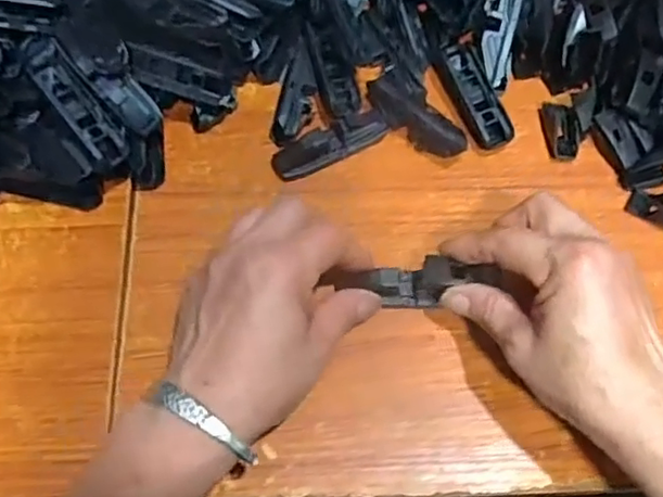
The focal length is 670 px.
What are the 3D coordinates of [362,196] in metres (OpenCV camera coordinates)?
(0.020, -0.032, 0.418)

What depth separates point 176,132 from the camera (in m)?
0.434

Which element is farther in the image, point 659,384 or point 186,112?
point 186,112

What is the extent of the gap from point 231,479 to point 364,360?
0.307 ft

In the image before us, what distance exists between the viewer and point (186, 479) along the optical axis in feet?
0.960

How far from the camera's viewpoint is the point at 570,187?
41.5 cm

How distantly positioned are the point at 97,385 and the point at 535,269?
23.9cm

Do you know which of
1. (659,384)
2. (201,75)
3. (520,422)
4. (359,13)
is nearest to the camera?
(659,384)

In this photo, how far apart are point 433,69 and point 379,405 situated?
0.226 m

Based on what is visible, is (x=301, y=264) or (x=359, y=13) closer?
(x=301, y=264)

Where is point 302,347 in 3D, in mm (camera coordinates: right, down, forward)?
(-14, 47, 316)

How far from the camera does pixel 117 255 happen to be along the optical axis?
398mm

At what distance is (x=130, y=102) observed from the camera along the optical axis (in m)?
0.392

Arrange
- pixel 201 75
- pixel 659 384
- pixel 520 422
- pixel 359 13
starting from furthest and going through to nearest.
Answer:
pixel 359 13
pixel 201 75
pixel 520 422
pixel 659 384

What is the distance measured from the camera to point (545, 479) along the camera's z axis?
34.3 cm

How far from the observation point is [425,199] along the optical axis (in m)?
0.416

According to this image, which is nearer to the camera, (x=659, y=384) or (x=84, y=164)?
(x=659, y=384)

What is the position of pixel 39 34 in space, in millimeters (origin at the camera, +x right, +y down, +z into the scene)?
(-169, -124, 403)

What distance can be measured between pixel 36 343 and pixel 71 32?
7.05 inches

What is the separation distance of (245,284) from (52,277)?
0.146 m

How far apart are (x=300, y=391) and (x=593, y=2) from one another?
332 mm

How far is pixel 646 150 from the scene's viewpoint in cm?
41.6

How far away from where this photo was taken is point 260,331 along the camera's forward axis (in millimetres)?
306
